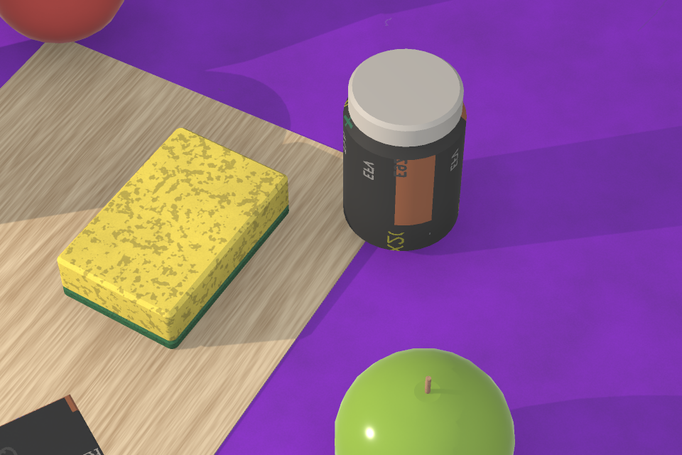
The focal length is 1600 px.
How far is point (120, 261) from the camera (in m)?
0.808
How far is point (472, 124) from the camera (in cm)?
91.0
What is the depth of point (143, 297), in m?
0.793
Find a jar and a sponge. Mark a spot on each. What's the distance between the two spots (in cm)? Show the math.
Jar: pixel (403, 149), depth ≈ 78.7 cm
Sponge: pixel (174, 237), depth ≈ 81.8 cm
Gap across the image ≈ 12.4 cm
Depth gap = 81.8 − 78.7 = 3.1 cm
Total distance = √(gap across the image² + depth gap²) = √(12.4² + 3.1²) = 12.8 cm
